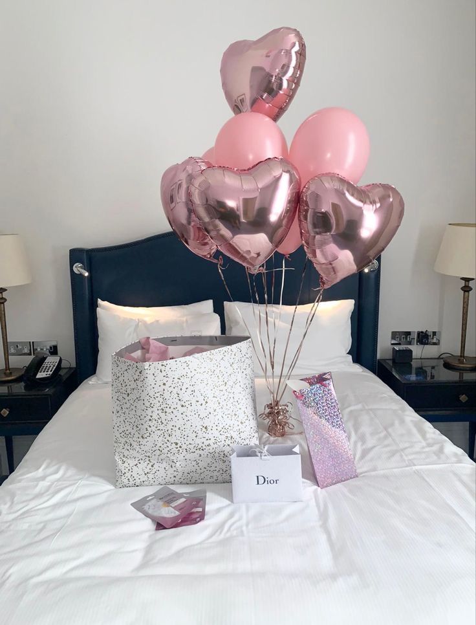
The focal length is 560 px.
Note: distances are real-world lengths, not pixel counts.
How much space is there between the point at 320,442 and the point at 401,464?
0.27 meters

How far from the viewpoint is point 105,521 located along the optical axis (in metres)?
1.41

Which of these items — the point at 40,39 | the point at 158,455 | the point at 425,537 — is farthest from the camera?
the point at 40,39

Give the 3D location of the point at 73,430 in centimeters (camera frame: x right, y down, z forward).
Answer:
(-59, 42, 201)

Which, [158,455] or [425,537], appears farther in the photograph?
[158,455]

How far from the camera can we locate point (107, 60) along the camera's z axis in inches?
107

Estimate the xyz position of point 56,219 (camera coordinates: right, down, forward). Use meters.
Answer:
(-0.92, -0.47, 2.86)

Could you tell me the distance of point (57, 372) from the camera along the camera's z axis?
2.76m

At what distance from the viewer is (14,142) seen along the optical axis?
9.12 ft

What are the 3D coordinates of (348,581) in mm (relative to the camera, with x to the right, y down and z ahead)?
(226, 551, 1153)

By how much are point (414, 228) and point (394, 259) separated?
0.19 metres

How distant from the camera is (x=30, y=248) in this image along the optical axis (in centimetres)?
288

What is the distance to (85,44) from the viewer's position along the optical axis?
2.71 m

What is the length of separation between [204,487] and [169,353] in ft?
1.44

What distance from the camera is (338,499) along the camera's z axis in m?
1.46

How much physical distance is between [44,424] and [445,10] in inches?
107

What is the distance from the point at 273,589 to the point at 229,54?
5.16ft

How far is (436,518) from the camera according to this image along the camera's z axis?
1.35 m

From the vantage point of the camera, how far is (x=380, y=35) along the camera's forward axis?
2744 mm

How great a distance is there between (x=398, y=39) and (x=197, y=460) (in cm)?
229

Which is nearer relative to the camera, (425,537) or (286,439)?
(425,537)

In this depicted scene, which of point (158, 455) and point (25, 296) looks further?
point (25, 296)

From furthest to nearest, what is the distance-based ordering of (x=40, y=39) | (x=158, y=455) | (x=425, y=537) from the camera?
1. (x=40, y=39)
2. (x=158, y=455)
3. (x=425, y=537)
